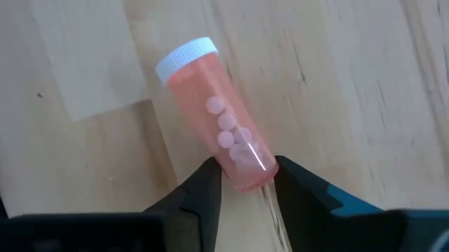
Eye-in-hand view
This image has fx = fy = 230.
1. From end to end, how long is the small pink-red medicine bottle?
6.1 centimeters.
2. what is distance of the small pink-red medicine bottle to the camera
8.5 centimeters.
3. How far from the camera would you say the white cap is?
8.4 centimeters.
